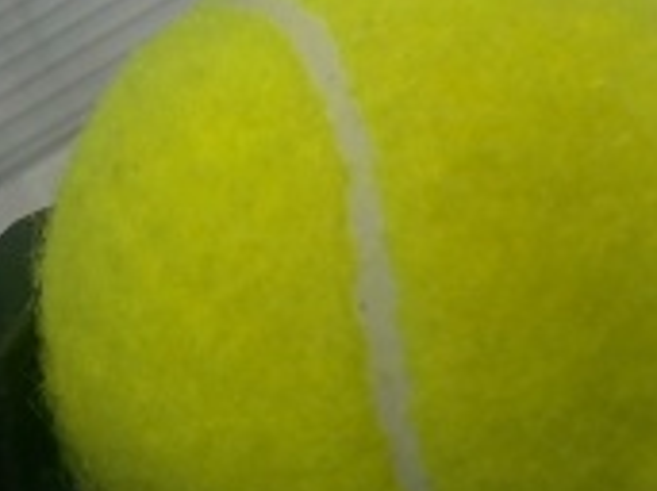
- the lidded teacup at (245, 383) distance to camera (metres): not in frame
- ball position in the image: (432, 308)
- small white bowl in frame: N
